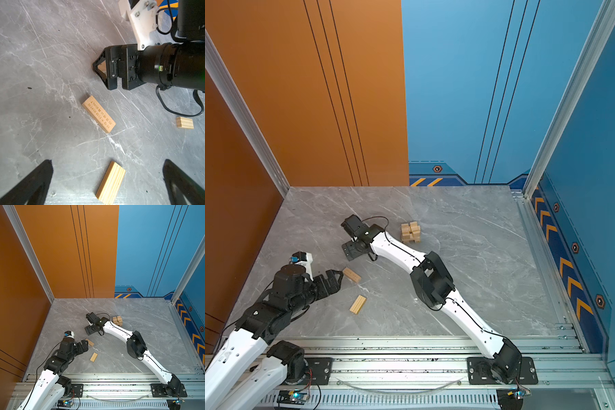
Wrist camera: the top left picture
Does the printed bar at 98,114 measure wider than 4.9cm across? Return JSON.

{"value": false}

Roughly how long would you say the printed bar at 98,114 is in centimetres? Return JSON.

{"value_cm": 7.6}

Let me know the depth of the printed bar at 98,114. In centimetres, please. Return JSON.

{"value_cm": 22.8}

